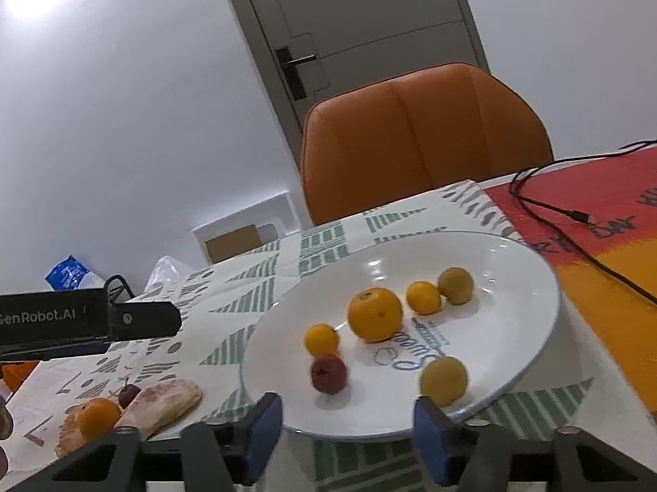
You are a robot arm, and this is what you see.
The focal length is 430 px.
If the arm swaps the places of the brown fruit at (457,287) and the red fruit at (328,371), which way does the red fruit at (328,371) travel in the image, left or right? right
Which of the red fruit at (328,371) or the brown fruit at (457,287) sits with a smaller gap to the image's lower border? the red fruit
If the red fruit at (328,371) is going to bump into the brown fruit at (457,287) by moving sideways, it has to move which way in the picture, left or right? right
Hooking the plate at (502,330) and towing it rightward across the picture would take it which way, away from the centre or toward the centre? away from the centre
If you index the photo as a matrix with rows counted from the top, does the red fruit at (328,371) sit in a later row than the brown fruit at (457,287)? yes
